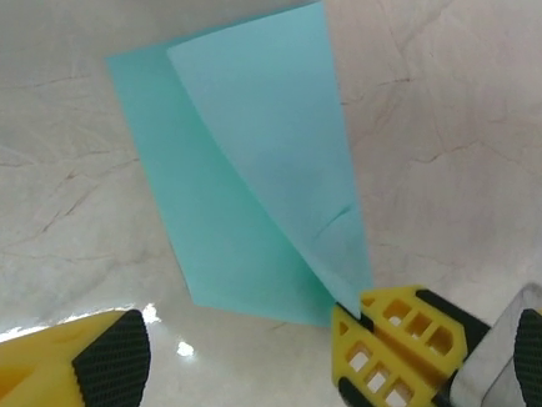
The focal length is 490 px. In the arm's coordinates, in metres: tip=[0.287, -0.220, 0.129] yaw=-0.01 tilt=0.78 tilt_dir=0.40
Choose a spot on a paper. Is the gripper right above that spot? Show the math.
Paper: pixel (251, 172)
Going straight down, the gripper lands at: (117, 211)
Offset right in the image ≈ 0.056 m
Offset up in the image ≈ 0.007 m
Image right, in the arm's axes = (cos(yaw), sin(yaw)) = (cos(-0.01), sin(-0.01)) = (1.000, -0.010)
Image up, in the arm's axes = (-sin(yaw), cos(yaw)) = (0.010, 1.000)
Move = offset right × image right + offset up × image up = 0.056 × (1.000, -0.010) + 0.007 × (0.010, 1.000) = (0.056, 0.006) m
Target = tip + move = (0.287, -0.220) + (0.056, 0.006) = (0.343, -0.214) m
Distance to move = √(0.056² + 0.006²) = 0.056 m
Lined up (within 0.02 m)? 0.056 ≥ 0.02, so no
